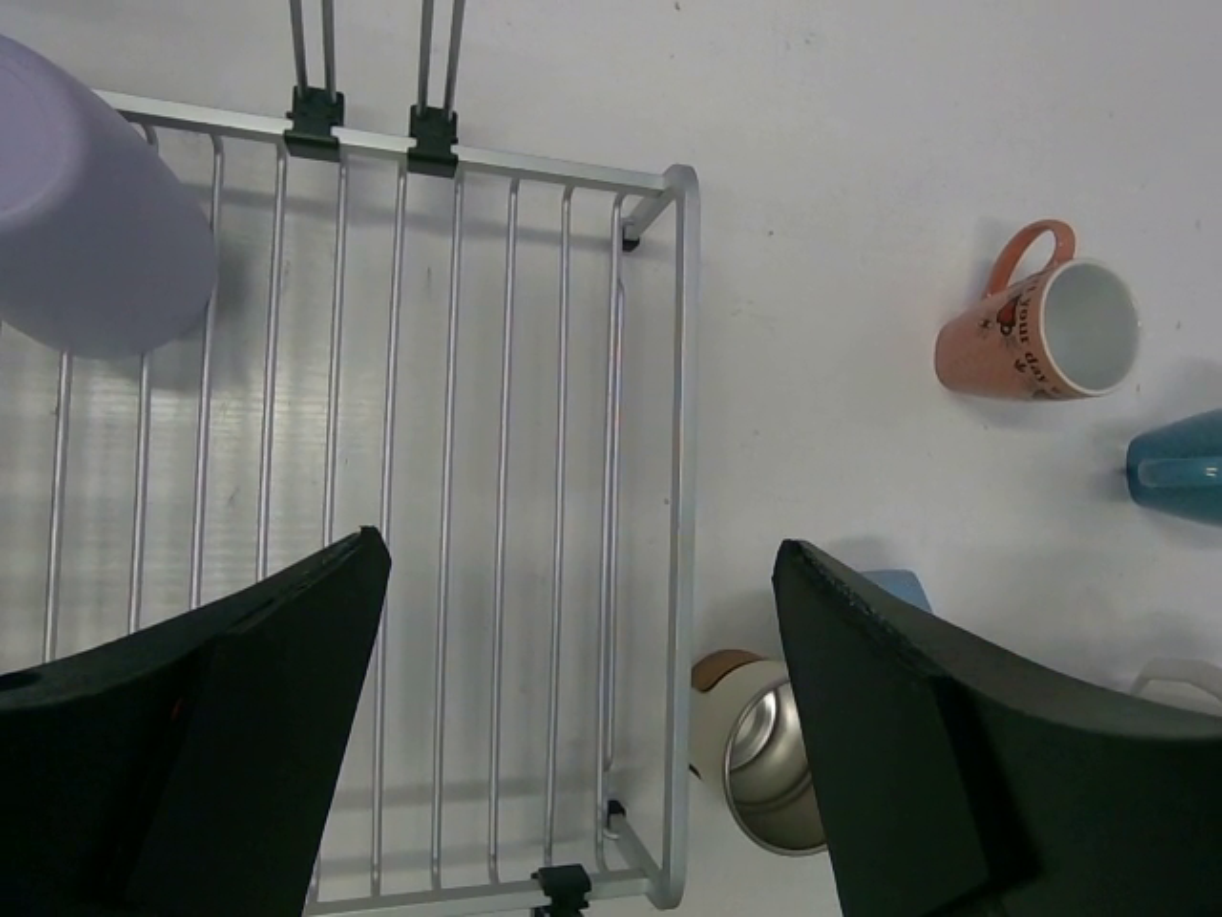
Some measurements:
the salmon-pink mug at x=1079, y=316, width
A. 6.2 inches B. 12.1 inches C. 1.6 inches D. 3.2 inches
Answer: D.
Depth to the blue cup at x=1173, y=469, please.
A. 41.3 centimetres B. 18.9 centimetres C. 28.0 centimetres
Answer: A.
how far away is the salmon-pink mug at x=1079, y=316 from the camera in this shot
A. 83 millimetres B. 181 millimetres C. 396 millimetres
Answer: C.
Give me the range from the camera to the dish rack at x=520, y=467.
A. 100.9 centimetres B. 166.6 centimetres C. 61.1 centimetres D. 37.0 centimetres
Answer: D.
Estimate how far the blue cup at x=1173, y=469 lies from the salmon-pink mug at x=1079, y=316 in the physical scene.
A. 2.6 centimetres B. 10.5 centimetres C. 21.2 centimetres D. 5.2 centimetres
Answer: B.
